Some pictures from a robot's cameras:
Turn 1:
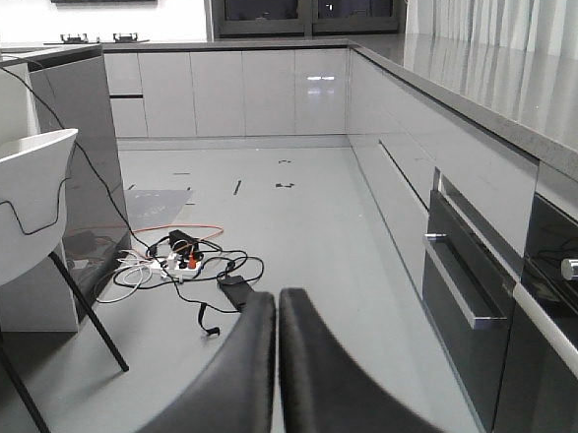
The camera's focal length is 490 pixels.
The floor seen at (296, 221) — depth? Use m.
Approximately 2.55 m
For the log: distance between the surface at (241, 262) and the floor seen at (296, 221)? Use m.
Approximately 0.50 m
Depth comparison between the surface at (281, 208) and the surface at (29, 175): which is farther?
The surface at (281, 208)
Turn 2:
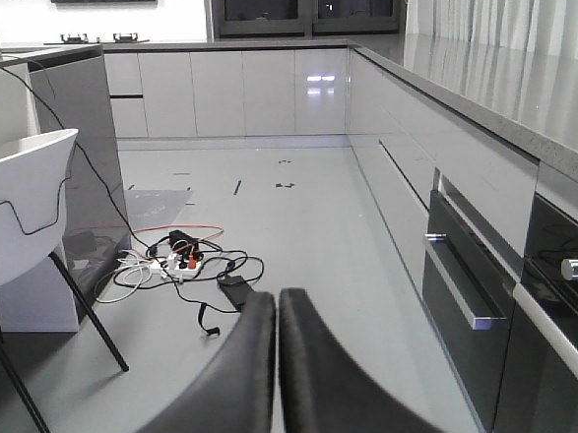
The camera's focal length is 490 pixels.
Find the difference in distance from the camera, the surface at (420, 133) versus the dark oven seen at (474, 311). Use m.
Approximately 0.50 m
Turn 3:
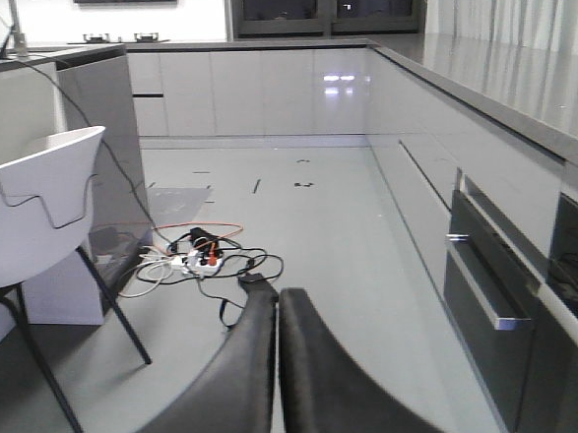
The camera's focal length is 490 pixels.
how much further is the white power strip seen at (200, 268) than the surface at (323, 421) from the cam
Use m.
Approximately 1.99 m
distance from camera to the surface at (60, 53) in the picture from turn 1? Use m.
Approximately 1.59 m
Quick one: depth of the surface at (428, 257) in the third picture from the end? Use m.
Approximately 1.58 m
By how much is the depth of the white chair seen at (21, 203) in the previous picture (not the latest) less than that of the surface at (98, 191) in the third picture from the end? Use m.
0.86 m
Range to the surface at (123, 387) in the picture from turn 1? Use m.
Approximately 1.45 m
